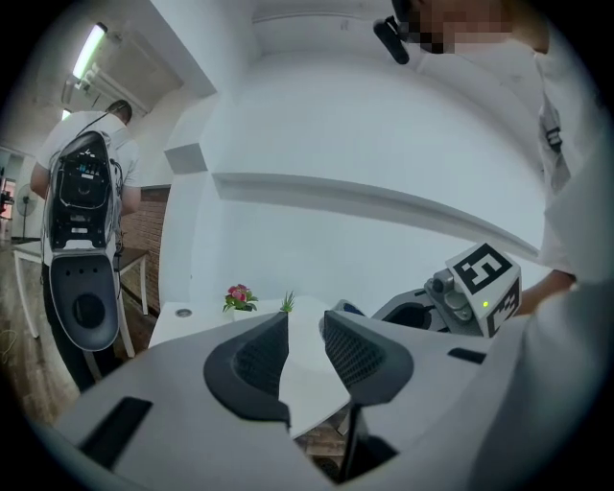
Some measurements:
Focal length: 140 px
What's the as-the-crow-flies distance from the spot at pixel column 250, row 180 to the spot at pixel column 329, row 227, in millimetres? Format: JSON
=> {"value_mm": 643}
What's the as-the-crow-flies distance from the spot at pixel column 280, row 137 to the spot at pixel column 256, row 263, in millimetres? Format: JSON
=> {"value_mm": 862}
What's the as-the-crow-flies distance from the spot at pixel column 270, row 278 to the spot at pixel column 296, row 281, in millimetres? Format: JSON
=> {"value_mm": 187}
